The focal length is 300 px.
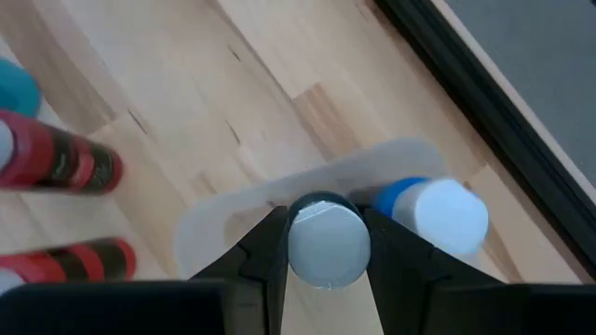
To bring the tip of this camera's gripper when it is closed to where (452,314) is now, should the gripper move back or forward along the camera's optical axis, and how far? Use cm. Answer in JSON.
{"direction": "back", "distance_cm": 5.7}

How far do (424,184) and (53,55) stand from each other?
24.3 centimetres

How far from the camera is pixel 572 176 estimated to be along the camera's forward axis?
7.81 inches

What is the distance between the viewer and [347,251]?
93 millimetres

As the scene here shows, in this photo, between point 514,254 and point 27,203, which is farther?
point 514,254

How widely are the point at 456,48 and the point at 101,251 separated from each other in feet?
0.83

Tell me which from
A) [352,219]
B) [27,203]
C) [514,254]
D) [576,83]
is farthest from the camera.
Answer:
[576,83]

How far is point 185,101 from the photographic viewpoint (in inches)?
8.02

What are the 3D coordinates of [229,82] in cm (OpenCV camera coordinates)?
(-4.7, -6.0, 20.8)

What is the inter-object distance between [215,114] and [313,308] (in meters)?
0.14

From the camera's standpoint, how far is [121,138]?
0.20m

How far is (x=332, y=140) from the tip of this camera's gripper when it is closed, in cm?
10.7

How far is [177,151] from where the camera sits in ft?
0.65

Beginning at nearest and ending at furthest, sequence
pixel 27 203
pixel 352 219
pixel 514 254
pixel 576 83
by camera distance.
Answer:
pixel 352 219
pixel 27 203
pixel 514 254
pixel 576 83

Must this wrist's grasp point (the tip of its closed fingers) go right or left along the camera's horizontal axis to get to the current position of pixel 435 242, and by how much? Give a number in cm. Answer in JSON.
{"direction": "right", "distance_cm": 3.5}

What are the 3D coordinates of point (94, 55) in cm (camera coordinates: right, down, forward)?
(-13.8, -7.7, 20.3)

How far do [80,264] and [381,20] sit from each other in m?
0.24

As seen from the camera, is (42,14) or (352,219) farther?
(42,14)

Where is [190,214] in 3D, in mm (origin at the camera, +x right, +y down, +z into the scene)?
(-69, 29, 194)

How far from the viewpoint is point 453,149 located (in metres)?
0.21

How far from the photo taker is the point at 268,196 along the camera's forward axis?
0.20 metres

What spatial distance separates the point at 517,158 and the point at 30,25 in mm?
340

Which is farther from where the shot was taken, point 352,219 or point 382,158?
point 382,158

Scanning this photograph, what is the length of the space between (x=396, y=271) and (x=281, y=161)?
13.8 centimetres

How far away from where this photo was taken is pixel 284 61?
0.21m

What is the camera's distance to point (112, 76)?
202mm

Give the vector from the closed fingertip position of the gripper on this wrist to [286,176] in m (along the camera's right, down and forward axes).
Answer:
(-0.018, -0.014, 0.093)
